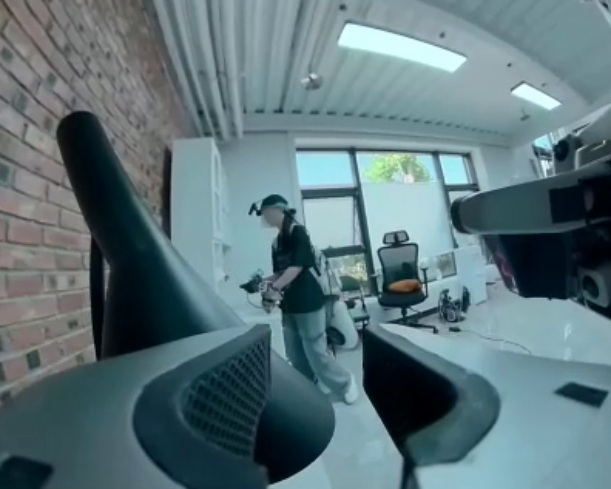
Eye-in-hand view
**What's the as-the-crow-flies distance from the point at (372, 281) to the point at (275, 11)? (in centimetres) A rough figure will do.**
320 cm

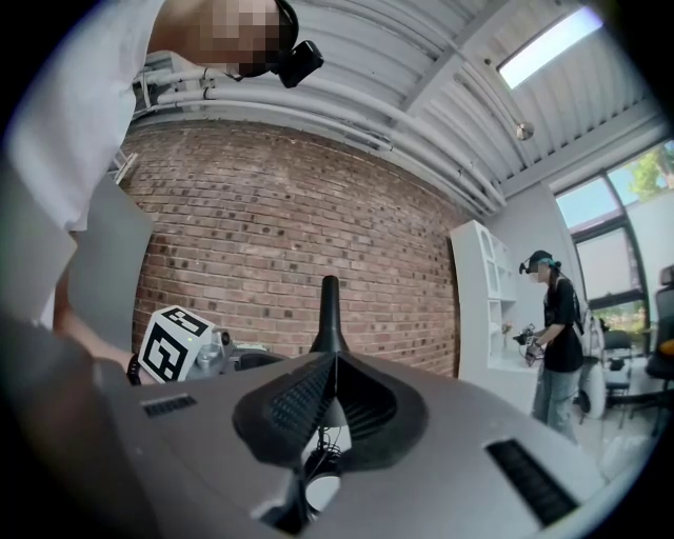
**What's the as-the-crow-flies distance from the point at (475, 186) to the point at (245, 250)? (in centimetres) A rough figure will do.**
235 cm

